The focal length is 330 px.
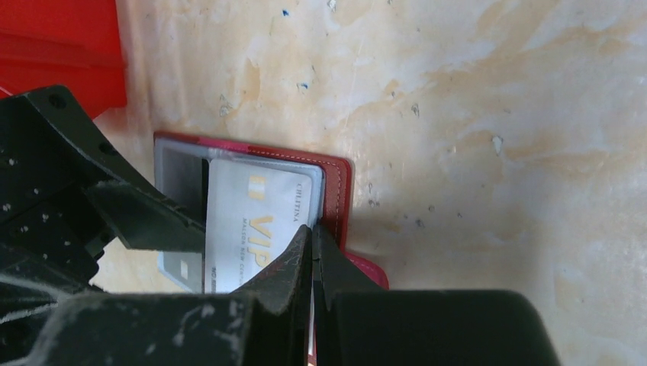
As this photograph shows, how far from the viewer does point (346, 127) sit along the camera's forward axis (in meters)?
0.14

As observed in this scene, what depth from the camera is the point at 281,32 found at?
5.95 inches

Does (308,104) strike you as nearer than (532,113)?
No

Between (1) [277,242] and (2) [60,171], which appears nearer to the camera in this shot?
(1) [277,242]

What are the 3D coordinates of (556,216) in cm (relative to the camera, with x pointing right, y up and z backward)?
(7.1, -1.0, -10.0)

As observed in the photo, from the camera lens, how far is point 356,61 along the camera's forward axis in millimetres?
131

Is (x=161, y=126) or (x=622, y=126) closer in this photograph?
(x=622, y=126)

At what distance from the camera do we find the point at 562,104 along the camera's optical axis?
0.10 meters

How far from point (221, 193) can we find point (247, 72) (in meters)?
0.06

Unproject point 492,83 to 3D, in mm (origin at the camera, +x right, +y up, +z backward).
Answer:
(54, 32, -104)

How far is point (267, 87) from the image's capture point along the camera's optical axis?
16.2 cm

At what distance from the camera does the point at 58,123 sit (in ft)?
0.55

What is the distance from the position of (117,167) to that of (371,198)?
135 millimetres

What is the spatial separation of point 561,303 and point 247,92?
0.16 meters

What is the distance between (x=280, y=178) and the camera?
151 millimetres

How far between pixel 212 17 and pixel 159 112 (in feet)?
0.27

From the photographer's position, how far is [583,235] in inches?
3.81

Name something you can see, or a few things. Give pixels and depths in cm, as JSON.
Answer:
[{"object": "pale blue-grey credit card", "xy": [244, 217], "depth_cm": 16.2}]
